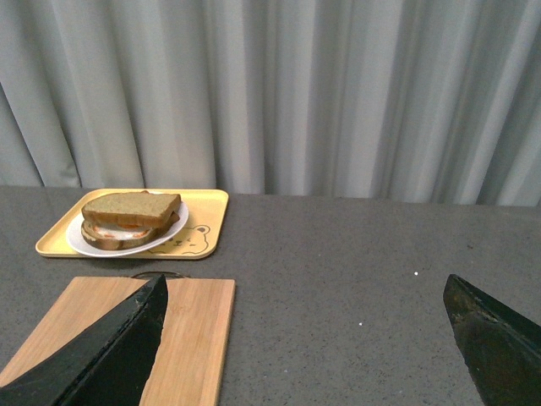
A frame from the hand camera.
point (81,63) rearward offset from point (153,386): 253 millimetres.
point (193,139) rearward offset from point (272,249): 107 millimetres.
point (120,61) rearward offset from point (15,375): 267 millimetres.
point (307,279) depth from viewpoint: 508 millimetres.
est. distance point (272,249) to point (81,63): 474 millimetres.
